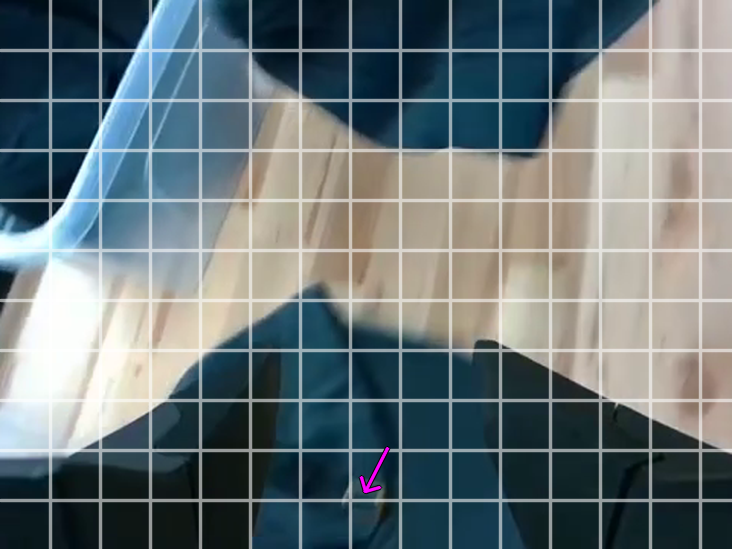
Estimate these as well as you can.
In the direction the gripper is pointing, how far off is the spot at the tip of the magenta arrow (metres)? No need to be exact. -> 0.12 m
